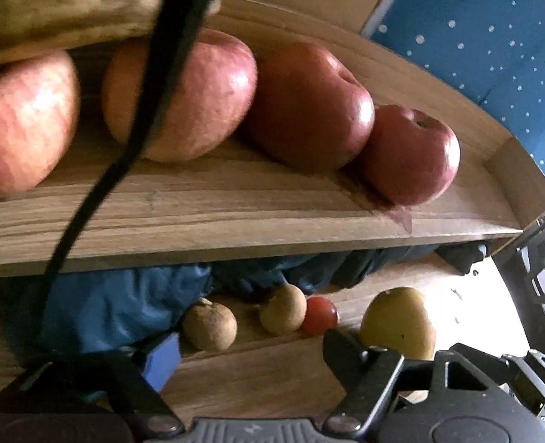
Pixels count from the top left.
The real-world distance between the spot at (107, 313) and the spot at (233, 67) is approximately 110 mm.
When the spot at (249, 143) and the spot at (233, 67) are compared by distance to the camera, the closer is the spot at (233, 67).
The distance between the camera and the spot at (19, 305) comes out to 97 mm.
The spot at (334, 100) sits 134 mm from the camera.
